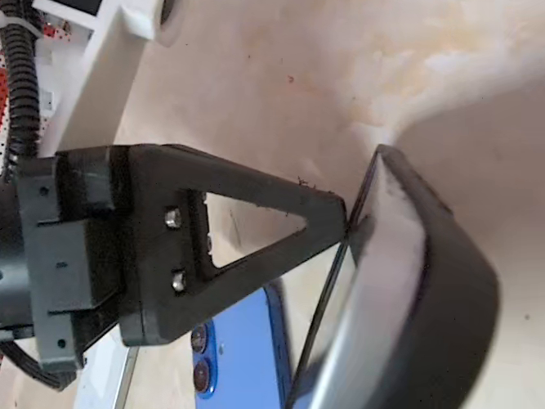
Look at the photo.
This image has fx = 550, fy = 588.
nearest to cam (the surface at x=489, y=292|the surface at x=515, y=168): The surface at x=489, y=292.
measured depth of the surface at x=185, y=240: 0.197 metres.
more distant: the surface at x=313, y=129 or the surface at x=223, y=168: The surface at x=313, y=129.
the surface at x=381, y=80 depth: 0.217 metres.
